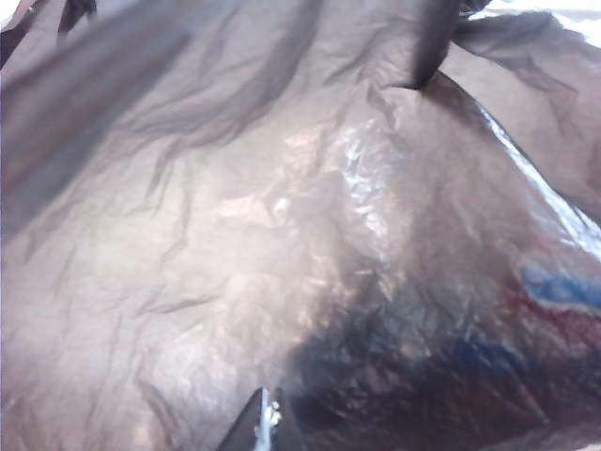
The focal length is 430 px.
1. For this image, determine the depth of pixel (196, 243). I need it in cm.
Maybe 13.7 cm.
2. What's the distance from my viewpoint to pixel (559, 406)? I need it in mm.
Roughly 93 mm.
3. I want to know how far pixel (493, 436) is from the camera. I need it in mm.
Close to 97 mm.
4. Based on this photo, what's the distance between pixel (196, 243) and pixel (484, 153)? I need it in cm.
About 9.0 cm.
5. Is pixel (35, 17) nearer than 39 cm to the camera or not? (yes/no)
Yes
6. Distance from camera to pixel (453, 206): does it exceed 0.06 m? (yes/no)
Yes
